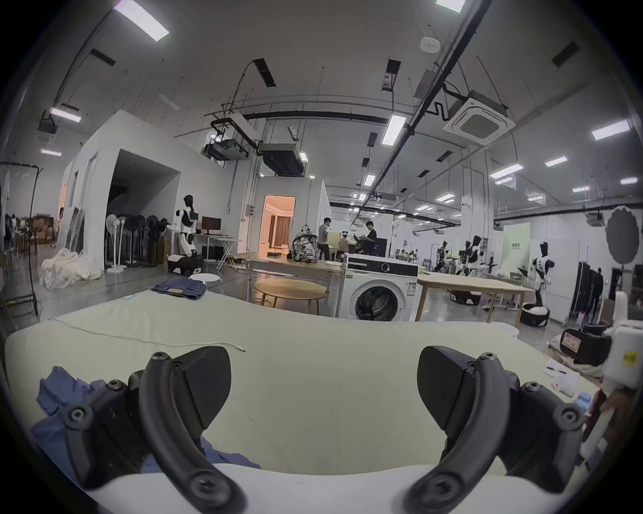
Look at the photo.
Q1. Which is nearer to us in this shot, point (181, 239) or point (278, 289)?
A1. point (278, 289)

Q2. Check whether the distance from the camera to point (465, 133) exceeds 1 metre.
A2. yes

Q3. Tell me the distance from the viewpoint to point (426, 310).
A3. 3.19 metres

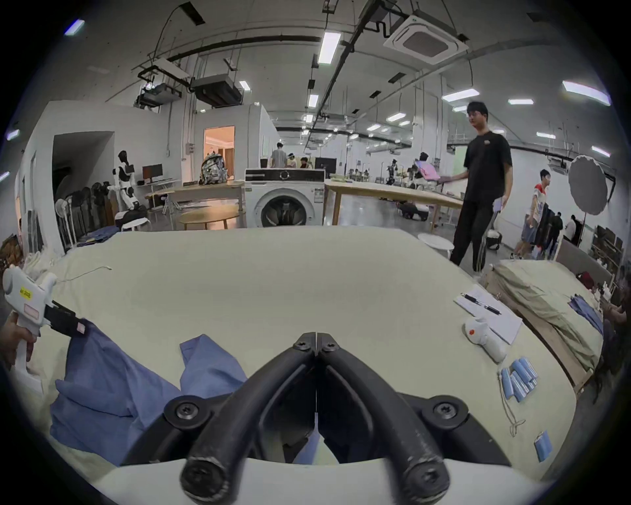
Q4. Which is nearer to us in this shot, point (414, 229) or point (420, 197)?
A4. point (420, 197)

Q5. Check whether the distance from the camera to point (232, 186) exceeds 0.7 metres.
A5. yes

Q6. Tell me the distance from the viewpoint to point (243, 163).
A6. 5.43 metres

